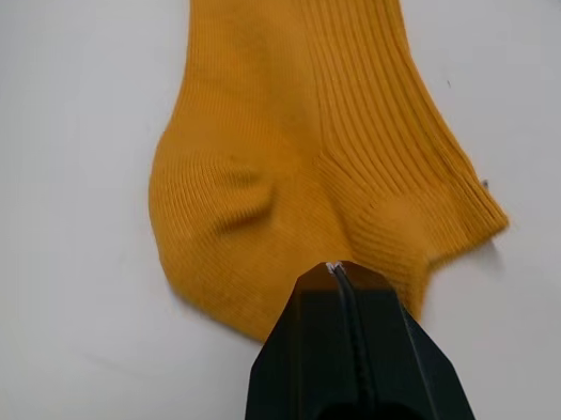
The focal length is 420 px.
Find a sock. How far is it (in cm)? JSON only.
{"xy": [307, 153], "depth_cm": 11.7}
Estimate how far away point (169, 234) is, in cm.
9.3
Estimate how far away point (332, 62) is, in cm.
12.9
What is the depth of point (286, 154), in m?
0.117
